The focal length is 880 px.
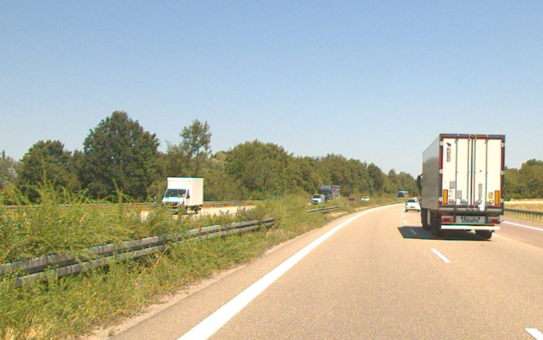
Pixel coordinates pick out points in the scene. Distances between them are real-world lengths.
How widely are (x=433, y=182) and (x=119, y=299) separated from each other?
22.8 meters

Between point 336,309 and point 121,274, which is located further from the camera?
point 121,274

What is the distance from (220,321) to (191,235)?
316 inches

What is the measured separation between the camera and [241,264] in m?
20.2

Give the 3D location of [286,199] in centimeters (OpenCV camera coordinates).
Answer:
(77, 143, 4461)

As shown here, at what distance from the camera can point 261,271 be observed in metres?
18.3

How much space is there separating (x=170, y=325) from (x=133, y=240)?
12.2ft

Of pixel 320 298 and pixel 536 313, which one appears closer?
pixel 536 313

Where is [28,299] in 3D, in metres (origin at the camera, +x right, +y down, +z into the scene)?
(-2.45, 1.26, 9.29)

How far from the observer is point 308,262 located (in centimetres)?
2106

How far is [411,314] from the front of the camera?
11537 millimetres

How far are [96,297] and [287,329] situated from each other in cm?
262

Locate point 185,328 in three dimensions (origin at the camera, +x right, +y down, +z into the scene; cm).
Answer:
(-100, 176, 1040)

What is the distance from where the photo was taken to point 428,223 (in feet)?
143

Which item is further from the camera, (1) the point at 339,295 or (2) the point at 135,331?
(1) the point at 339,295

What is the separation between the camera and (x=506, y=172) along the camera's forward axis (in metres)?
32.7

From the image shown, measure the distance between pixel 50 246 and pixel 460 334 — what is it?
5.42 metres

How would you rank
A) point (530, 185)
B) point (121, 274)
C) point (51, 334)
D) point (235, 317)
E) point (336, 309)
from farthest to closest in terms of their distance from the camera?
point (530, 185) → point (121, 274) → point (336, 309) → point (235, 317) → point (51, 334)

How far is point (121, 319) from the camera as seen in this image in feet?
36.8

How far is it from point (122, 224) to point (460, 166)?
67.1 feet

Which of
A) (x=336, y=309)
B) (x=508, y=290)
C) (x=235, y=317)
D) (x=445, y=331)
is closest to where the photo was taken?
(x=445, y=331)

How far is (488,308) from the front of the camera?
12.1m

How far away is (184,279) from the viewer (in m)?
15.4
